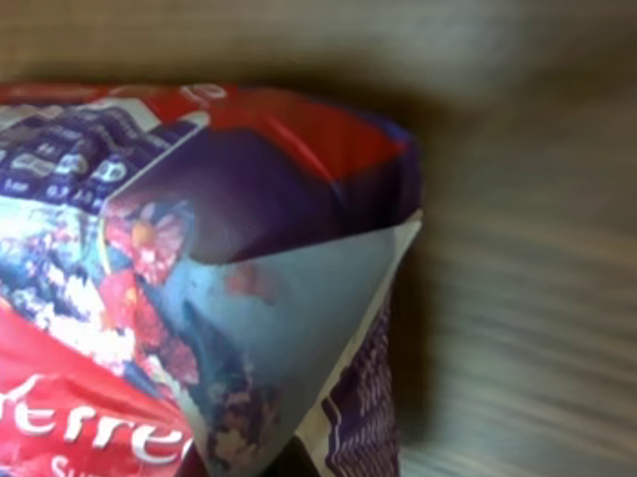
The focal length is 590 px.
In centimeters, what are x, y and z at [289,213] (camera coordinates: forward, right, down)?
(9.3, -0.5, -0.4)

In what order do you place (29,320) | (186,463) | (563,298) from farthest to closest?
(563,298), (29,320), (186,463)

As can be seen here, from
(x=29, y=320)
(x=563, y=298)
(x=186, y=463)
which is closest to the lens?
(x=186, y=463)

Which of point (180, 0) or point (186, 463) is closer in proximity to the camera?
point (186, 463)

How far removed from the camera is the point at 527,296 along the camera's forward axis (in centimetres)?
13.4

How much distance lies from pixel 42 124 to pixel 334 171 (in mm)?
60

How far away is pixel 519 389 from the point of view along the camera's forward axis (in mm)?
144

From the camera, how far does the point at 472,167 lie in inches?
4.99

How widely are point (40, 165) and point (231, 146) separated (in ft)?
0.118

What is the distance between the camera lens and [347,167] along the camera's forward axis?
0.335 feet

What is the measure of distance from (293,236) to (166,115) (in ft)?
0.129

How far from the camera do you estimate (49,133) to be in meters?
0.109

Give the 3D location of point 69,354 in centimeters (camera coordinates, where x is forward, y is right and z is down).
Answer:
(11.1, -4.9, 2.3)

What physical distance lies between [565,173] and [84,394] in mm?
106

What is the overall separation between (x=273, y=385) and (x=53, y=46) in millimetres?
113

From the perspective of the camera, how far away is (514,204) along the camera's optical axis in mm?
127

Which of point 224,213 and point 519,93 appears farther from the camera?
point 519,93

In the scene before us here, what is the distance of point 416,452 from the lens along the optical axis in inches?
6.32

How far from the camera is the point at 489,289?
0.136 m

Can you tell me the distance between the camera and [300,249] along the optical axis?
9.0cm

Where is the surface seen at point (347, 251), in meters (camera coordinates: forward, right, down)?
(0.095, 0.004, 0.002)

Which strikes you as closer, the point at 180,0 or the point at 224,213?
the point at 224,213

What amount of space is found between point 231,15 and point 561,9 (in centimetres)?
6.5
